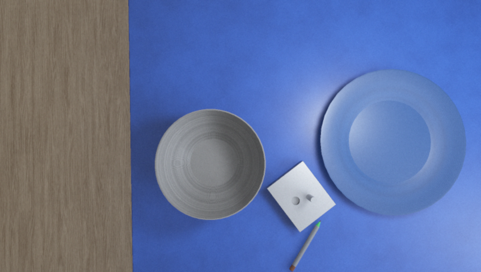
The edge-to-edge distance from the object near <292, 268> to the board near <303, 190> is 1 centimetre.
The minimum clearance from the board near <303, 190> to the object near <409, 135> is 2 centimetres.
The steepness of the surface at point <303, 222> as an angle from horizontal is 0 deg.
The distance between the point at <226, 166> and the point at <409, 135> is 34 centimetres.
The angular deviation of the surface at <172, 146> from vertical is 33 deg.
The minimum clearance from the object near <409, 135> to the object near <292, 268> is 6 centimetres.
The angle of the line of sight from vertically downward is 3 deg.
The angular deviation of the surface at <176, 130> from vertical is 23 deg.
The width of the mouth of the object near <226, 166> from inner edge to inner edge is 17 centimetres.
